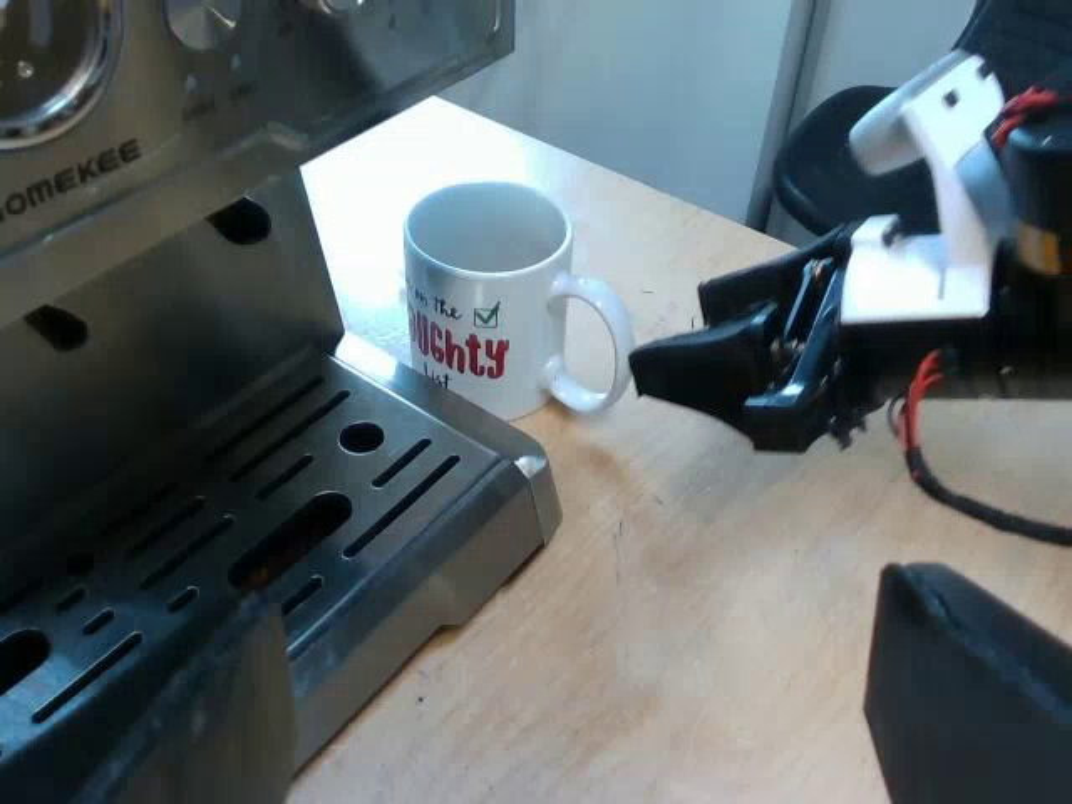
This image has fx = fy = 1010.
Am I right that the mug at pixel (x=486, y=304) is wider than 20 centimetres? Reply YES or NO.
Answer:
NO
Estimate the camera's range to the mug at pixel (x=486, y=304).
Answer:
~46.2 centimetres
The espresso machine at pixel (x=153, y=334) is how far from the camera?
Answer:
~38.5 centimetres
